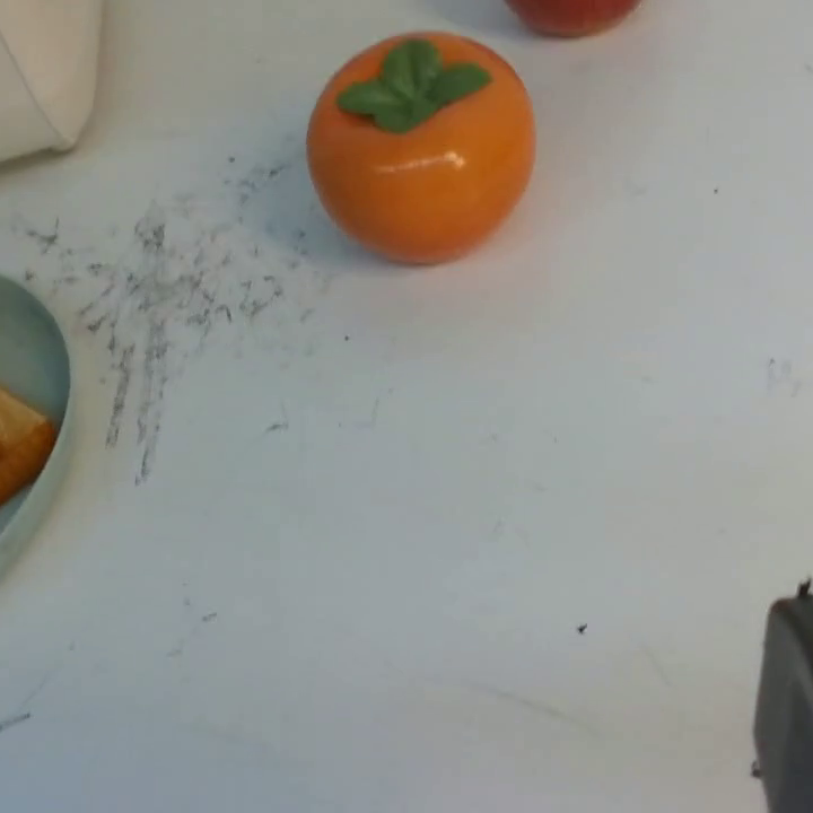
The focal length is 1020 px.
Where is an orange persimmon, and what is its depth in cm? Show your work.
Pixel: (424, 131)
Edges: (357, 240), (486, 46)
Apparent size = sqrt((486 - 357)^2 + (240 - 46)^2) = 233 px
True size ≈ 8.1 cm
Depth = focal length * true size / apparent size = 1020 * 8.1 / 233 = 35.5 cm
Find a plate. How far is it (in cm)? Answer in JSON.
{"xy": [2, 334], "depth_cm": 39.0}
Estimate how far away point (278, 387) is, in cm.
35.5
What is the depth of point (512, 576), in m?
0.292
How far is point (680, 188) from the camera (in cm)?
38.2
